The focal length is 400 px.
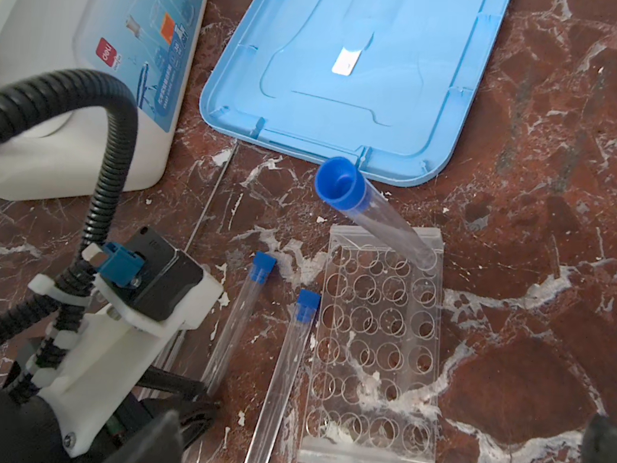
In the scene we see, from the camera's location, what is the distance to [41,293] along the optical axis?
0.637ft

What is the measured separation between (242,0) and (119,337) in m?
0.369

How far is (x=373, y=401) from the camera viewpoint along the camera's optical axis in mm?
264

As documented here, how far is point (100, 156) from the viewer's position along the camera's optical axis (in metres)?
0.339

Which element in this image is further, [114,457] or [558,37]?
[558,37]

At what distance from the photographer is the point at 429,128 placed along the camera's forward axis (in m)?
0.304

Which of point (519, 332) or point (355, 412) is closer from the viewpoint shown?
point (519, 332)

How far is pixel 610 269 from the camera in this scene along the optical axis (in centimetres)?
22.9

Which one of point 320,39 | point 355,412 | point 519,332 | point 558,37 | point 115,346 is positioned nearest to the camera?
point 115,346

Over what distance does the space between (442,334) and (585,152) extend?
16.1cm

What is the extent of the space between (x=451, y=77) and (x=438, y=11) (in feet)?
0.233

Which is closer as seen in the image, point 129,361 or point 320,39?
point 129,361

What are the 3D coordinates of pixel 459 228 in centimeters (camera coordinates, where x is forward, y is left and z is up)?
(27.7, -11.1, 0.2)

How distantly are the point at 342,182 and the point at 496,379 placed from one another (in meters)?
0.178

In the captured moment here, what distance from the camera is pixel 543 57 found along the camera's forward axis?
0.290 m

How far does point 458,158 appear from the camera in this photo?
29.2cm

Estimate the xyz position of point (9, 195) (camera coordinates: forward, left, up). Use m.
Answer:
(0.436, 0.278, 0.035)

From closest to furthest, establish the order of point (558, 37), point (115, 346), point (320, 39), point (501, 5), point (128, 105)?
point (128, 105) < point (115, 346) < point (558, 37) < point (501, 5) < point (320, 39)

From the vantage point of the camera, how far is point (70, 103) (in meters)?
0.110

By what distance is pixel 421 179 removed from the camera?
284mm

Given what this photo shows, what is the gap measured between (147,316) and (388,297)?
0.149 metres

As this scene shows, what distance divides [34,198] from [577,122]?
19.56 inches

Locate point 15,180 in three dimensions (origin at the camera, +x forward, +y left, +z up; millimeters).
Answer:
(395, 248, 44)
